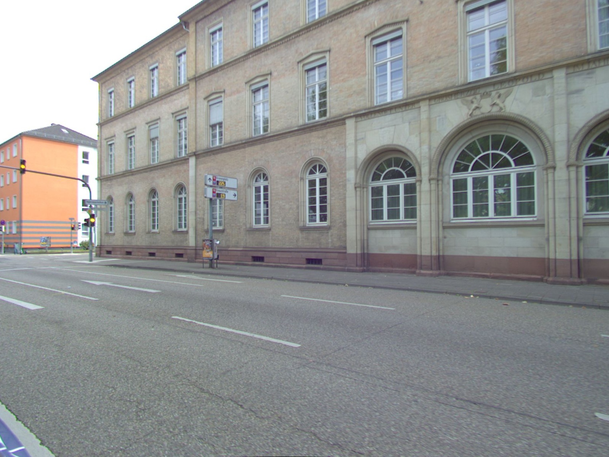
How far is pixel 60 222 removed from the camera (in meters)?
41.3

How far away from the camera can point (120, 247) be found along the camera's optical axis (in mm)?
26417

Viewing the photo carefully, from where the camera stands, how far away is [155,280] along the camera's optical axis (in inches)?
512

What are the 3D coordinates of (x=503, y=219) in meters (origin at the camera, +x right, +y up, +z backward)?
(6.07, 0.25, -11.88)

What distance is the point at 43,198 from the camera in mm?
40046

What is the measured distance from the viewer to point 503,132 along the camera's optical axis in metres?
12.0

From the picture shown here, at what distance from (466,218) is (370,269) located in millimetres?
3817

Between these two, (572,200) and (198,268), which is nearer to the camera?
(572,200)

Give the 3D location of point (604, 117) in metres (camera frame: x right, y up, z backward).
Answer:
(7.77, 2.80, -10.23)

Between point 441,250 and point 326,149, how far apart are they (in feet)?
19.2

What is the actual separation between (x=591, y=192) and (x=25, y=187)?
4671cm

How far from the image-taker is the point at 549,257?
10935 millimetres

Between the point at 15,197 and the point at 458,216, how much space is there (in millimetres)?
45431

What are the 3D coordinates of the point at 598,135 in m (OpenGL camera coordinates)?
(7.87, 2.41, -10.55)

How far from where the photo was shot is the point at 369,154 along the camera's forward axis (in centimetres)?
1411

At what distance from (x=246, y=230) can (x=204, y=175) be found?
14.2 ft

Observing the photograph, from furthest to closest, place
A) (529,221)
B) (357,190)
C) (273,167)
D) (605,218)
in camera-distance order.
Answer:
(273,167)
(357,190)
(529,221)
(605,218)

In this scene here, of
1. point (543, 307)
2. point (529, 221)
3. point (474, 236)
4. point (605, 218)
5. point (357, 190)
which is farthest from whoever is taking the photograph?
point (357, 190)

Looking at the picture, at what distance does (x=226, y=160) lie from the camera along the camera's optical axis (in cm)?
1917

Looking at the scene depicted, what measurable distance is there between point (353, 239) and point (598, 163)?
7481 mm

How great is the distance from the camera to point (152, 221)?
24.6 meters

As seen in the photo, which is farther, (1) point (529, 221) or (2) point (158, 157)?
(2) point (158, 157)

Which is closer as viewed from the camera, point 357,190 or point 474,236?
point 474,236
